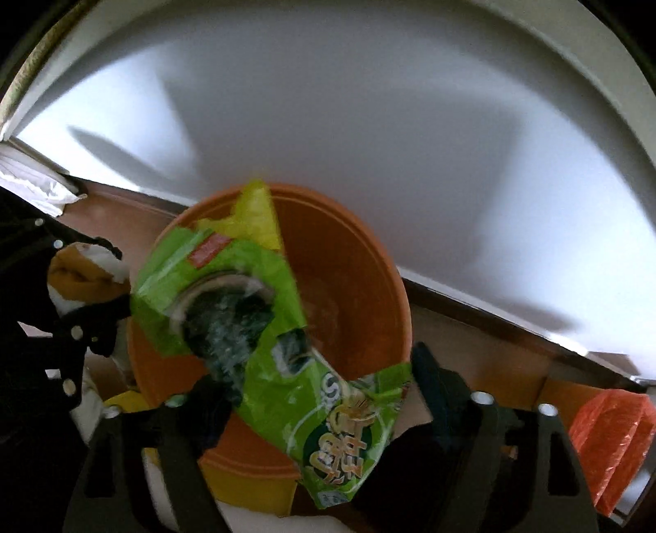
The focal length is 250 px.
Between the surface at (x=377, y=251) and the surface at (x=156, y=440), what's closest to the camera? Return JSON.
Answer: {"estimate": "surface at (x=156, y=440)"}
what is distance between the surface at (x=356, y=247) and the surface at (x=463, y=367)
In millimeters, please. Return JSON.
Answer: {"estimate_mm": 318}
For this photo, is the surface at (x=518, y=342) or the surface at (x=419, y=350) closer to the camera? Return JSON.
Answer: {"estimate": "surface at (x=419, y=350)"}
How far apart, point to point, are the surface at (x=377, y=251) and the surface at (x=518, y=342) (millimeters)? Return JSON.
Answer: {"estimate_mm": 401}
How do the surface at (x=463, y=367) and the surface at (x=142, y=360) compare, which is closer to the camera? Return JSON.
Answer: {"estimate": "surface at (x=142, y=360)"}
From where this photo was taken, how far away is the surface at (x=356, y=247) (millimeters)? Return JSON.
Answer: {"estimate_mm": 188}
